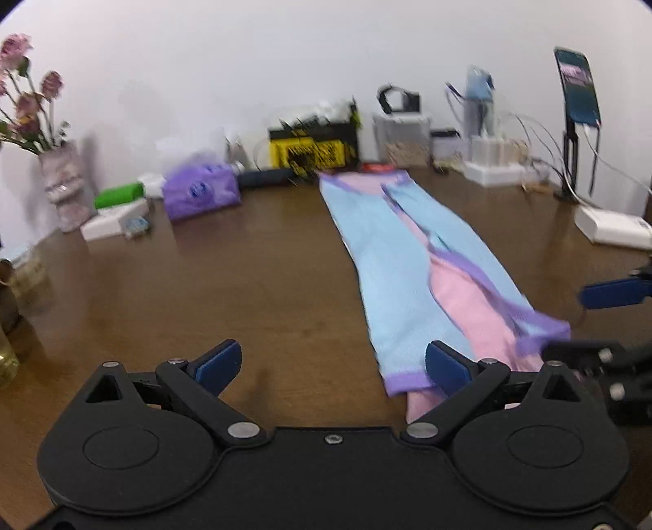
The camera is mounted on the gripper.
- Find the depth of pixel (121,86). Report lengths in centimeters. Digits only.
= 54.9
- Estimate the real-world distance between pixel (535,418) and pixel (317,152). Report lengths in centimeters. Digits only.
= 64.2
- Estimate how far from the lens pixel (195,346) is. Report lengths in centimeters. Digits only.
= 21.8
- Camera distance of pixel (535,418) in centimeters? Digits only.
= 5.3
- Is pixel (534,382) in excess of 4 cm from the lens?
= yes
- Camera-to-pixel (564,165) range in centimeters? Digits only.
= 41.0
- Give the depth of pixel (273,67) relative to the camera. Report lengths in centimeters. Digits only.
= 58.7
